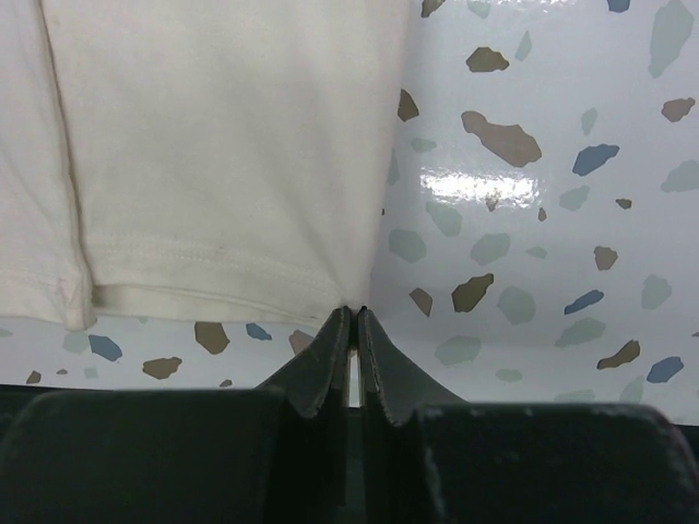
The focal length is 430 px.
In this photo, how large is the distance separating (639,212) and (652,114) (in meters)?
0.04

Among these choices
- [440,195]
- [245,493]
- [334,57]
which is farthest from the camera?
[440,195]

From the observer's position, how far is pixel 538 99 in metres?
0.14

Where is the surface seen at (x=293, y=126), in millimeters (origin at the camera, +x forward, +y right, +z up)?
(145, -22, 48)

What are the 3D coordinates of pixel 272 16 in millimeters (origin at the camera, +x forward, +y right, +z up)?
(132, -27, 78)

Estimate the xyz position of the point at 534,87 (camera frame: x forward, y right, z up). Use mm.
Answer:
(141, 58, 60)

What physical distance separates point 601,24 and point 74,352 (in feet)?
0.79

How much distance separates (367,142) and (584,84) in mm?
74

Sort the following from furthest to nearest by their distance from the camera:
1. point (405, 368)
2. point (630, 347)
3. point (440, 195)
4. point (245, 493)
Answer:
point (630, 347) → point (440, 195) → point (405, 368) → point (245, 493)

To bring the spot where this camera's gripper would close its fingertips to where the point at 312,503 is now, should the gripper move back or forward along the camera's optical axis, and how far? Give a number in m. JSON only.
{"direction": "back", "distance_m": 0.096}

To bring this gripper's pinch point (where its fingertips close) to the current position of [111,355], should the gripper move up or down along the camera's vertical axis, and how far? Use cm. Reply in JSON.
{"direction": "down", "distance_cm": 2.1}

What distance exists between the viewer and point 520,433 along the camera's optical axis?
0.03 meters

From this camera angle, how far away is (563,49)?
13.6 cm

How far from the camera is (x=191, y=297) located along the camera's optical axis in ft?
0.57

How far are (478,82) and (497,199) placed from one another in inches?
1.62

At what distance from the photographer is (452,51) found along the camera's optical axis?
138 millimetres

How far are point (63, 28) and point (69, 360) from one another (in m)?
0.14

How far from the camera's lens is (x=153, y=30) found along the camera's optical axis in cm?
13.5

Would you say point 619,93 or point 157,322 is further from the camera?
point 157,322

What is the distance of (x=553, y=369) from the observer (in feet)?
0.62

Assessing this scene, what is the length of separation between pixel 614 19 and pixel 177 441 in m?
0.17

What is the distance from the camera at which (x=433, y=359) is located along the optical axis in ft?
0.61

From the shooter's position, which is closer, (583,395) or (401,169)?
(401,169)

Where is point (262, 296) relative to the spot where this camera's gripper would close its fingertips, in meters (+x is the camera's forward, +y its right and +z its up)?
(0.022, -0.037, 0.007)

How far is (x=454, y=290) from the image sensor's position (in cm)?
17.3

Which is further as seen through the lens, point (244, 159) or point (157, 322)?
point (157, 322)

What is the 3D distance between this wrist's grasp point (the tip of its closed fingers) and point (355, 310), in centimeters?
1.6
